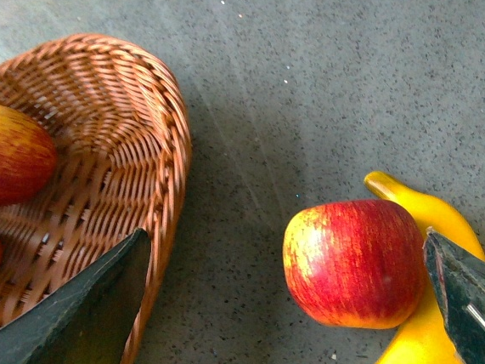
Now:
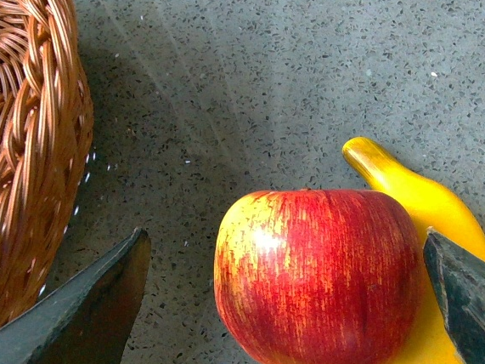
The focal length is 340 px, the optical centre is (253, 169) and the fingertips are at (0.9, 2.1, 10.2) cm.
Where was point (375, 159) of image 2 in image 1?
[388, 185]
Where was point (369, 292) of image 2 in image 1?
[384, 255]
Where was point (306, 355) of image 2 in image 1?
[350, 299]
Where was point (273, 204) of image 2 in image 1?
[320, 210]
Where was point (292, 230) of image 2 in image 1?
[333, 222]
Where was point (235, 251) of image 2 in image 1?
[299, 241]
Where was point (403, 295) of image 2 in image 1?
[407, 257]
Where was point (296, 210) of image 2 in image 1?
[334, 211]
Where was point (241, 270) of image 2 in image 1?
[304, 251]
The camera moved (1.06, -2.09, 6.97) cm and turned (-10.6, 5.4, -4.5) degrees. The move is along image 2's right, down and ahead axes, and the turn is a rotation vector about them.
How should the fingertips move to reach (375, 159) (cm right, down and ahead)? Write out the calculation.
Same point in image 1: (388, 185)
Lens distortion: small
Corrected for the turn = (388, 185) rotated by (10.6, -5.4, 4.5) degrees = (354, 131)
Disparity in y = 131 - 159 = -28 px
Pixels from centre = 131 - 169 = -38 px
Depth = (focal length * move down - pixels from centre * move ahead) / disparity = (340 * (-2.09) - (-38) * 6.97) / (-28) = (-710.6 - (-264.86)) / (-28) = -445.74 / (-28) = 15.9 cm
Right of the camera = (x - centre x) * depth / focal length = (375 - 253) * 15.9 / 340 = 5.7 cm
Down from the camera = (y - centre y) * depth / focal length = (159 - 169) * 15.9 / 340 = -0.5 cm
Offset = (right, down, depth) - fingertips = (5.7, -0.5, 15.9) - (0.9, 2.1, 10.2) = (4.8, -2.6, 5.7) cm
Between the fingers? no
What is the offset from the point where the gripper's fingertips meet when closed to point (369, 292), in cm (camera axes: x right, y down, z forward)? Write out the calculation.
Same point in image 1: (384, 255)
Lens distortion: small
Corrected for the turn = (384, 255) rotated by (10.6, -5.4, 4.5) degrees = (341, 197)
Disparity in y = 197 - 292 = -95 px
Pixels from centre = 197 - 169 = 28 px
Depth = (focal length * move down - pixels from centre * move ahead) / disparity = (340 * (-2.09) - 28 * 6.97) / (-95) = (-710.6 - 195.16) / (-95) = -905.76 / (-95) = 9.5 cm
Right of the camera = (x - centre x) * depth / focal length = (369 - 253) * 9.5 / 340 = 3.2 cm
Down from the camera = (y - centre y) * depth / focal length = (292 - 169) * 9.5 / 340 = 3.4 cm
Offset = (right, down, depth) - fingertips = (3.2, 3.4, 9.5) - (0.9, 2.1, 10.2) = (2.3, 1.3, -0.7) cm
Between the fingers? maybe
